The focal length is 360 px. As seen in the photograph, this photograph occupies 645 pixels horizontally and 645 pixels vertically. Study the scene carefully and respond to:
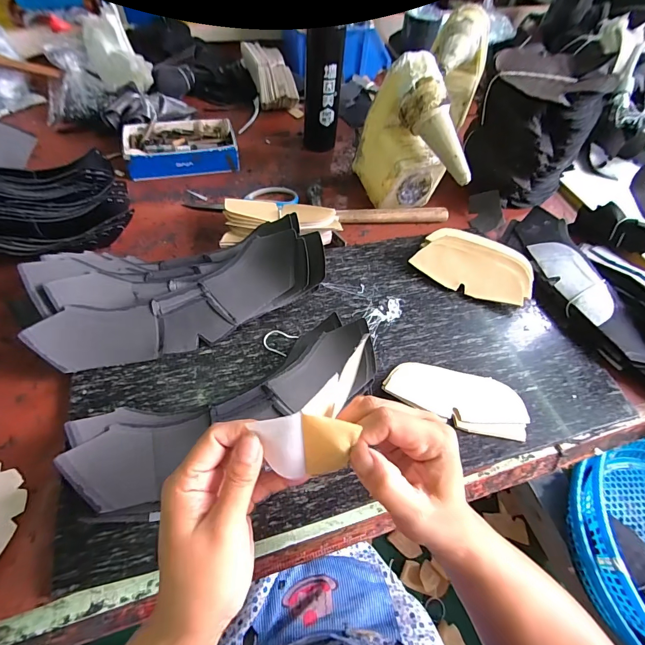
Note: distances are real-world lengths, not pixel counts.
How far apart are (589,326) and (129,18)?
1.008 metres

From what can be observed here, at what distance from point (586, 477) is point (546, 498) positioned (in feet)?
0.538

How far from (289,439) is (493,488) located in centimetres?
31.4

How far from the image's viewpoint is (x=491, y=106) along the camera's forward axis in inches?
23.78

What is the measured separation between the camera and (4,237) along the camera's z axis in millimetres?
465

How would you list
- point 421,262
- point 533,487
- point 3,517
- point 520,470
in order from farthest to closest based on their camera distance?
point 533,487 > point 421,262 > point 520,470 > point 3,517

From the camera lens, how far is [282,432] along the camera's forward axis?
0.229 meters

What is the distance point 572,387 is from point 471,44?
22.78 inches

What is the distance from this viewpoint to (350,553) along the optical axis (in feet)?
1.757

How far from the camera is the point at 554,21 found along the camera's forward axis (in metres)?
0.960

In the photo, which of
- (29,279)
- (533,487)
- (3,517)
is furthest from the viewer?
(533,487)

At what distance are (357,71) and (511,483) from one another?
91.2 cm

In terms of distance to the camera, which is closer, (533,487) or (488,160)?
(488,160)

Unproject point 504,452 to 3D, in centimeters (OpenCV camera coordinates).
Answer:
(20.7, 14.9, 41.0)

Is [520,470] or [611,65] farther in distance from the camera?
[611,65]

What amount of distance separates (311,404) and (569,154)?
64.8 cm

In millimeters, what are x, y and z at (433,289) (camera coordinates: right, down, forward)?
(165, -49, 537)

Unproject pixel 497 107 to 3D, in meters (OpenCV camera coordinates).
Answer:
(0.286, -0.351, 0.587)

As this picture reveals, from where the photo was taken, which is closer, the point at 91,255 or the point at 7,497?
the point at 7,497

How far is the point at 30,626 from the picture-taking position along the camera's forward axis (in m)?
0.308

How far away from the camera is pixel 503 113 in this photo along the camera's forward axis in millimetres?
578

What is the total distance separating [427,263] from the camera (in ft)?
1.777

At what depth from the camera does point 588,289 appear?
51.4 centimetres
